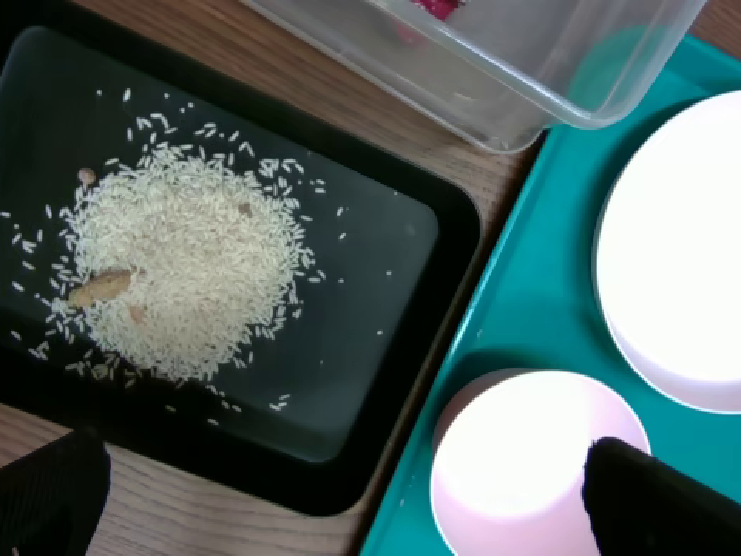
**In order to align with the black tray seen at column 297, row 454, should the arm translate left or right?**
left

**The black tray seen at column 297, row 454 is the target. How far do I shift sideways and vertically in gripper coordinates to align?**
left by 0.030 metres / down by 0.150 metres

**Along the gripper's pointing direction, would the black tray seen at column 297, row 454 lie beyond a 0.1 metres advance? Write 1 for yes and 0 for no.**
1

